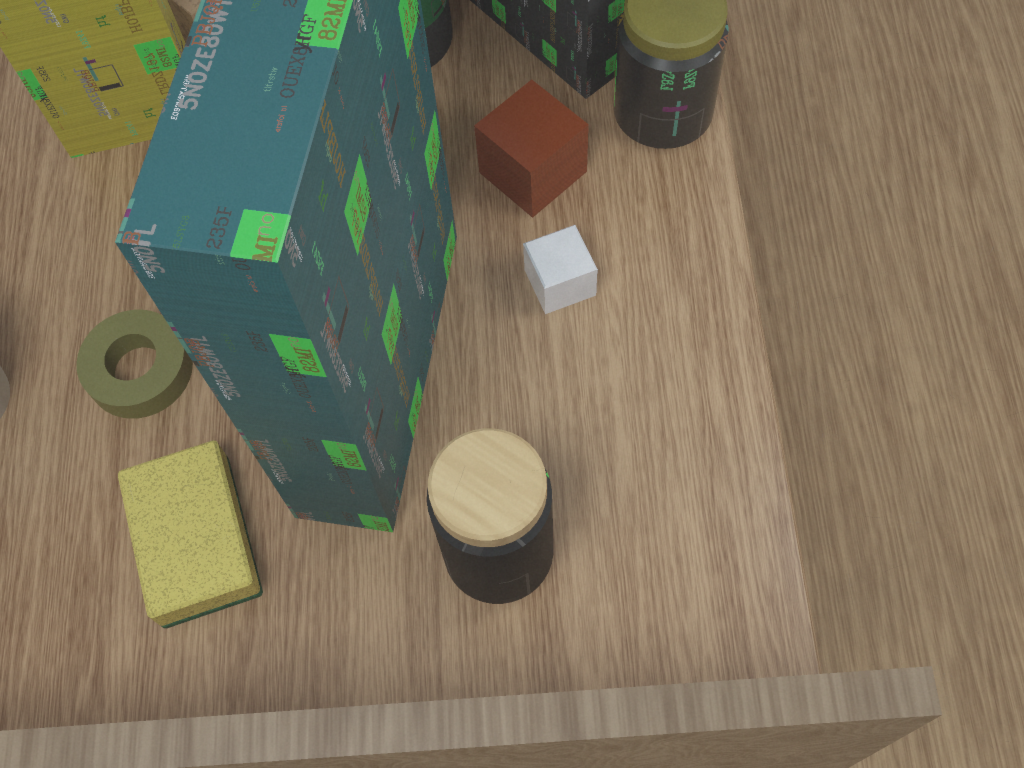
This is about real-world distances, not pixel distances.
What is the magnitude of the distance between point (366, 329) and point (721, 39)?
1.049ft

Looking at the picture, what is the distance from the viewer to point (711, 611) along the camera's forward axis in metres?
0.659

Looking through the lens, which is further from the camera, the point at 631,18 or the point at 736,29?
the point at 736,29

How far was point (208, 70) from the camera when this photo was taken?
44.4 cm

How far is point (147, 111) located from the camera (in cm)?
78.7

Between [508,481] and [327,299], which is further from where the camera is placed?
[508,481]

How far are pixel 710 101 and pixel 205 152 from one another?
0.423 meters

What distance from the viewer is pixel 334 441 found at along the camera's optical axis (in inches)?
22.12

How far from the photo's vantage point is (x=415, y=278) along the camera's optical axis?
2.137 ft

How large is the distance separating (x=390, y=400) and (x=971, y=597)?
1.080 m

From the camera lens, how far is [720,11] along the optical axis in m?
0.708

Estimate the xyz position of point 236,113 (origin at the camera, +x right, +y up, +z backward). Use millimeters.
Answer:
(-102, 100, -435)

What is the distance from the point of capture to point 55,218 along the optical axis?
789mm

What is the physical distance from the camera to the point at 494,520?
22.14 inches

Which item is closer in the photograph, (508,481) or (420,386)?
(508,481)

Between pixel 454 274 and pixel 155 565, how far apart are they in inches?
10.16

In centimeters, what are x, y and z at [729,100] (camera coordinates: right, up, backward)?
(33.3, 43.4, -179.7)
